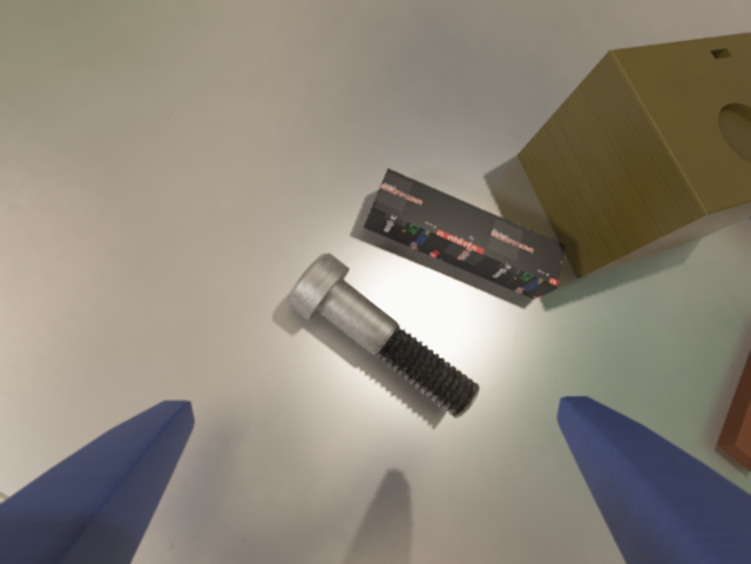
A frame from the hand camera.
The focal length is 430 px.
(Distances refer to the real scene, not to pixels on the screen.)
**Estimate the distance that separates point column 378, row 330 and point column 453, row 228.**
around 5.4 centimetres

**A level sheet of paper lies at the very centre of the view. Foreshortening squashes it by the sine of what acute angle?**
around 68 degrees

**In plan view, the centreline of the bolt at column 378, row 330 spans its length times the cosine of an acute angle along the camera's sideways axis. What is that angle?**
around 36 degrees

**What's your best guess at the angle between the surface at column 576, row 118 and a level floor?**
around 90 degrees

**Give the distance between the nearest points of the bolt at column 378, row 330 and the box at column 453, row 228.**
around 2.4 centimetres

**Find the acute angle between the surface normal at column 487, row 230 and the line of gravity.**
around 0 degrees

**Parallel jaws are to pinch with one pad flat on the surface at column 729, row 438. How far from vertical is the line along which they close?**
around 90 degrees

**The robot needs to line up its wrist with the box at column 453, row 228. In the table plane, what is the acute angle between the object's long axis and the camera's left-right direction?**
around 19 degrees

